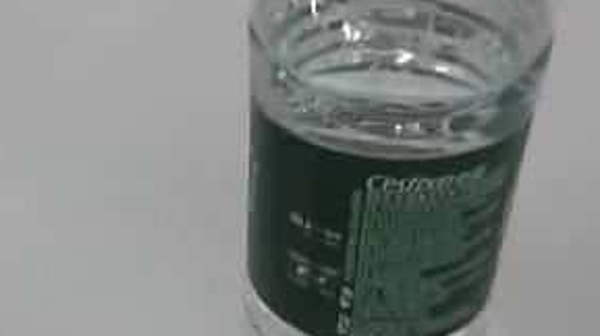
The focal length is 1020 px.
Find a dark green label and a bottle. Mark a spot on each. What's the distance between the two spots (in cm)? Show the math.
Dark green label: at (372, 249), depth ≈ 20.9 cm
Bottle: at (428, 119), depth ≈ 19.2 cm
Difference across the image ≈ 2.6 cm
Depth difference = 20.9 - 19.2 = 1.7 cm
Distance = sqrt(difference across the image^2 + depth difference^2) = sqrt(2.6^2 + 1.7^2) = 3.1 cm
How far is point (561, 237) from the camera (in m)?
0.292
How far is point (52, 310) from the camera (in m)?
0.278
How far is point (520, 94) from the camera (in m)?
0.199
